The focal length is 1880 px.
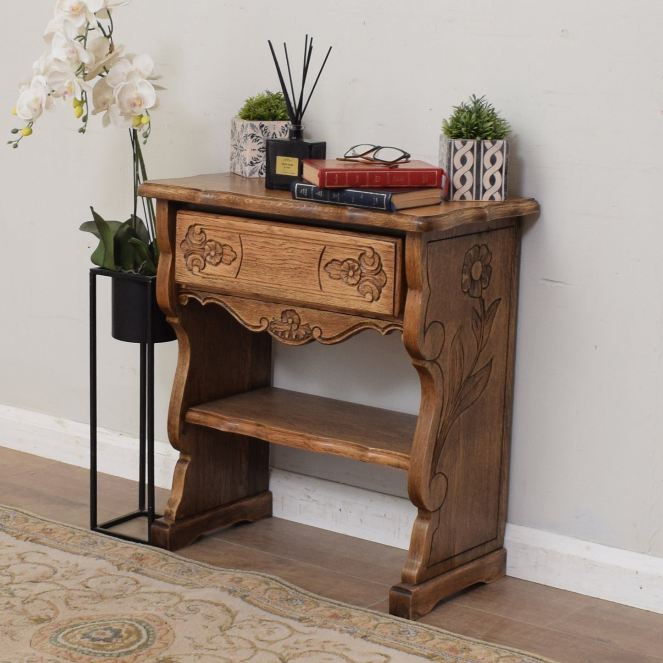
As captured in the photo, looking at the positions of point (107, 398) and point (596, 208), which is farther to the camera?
point (107, 398)

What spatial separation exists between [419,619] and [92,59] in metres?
1.45

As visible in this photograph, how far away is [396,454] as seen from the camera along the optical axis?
391cm

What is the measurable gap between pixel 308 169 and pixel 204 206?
543 mm

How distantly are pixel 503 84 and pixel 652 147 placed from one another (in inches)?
16.9

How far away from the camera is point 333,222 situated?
3844 millimetres

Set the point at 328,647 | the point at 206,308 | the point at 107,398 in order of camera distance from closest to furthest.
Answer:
the point at 328,647 → the point at 206,308 → the point at 107,398

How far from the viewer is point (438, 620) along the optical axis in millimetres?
3926

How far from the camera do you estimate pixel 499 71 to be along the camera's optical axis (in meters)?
4.13

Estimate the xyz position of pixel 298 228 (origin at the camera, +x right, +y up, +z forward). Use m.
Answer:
(-0.07, 0.21, 3.89)

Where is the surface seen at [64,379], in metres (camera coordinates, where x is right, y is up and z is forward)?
(-0.81, -0.15, 5.70)

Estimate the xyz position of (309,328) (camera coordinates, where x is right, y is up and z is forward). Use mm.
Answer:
(-47, 6, 3973)

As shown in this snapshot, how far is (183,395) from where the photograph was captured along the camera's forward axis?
4455 mm

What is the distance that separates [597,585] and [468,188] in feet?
3.10

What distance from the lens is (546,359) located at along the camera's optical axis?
421 centimetres

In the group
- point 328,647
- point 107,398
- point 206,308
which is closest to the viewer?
point 328,647

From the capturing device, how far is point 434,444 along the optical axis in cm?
384

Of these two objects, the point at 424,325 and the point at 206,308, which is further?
the point at 206,308

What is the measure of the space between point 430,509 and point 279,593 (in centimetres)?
38

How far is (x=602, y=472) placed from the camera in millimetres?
4141

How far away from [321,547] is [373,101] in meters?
1.10

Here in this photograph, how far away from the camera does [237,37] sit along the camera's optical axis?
15.7 ft
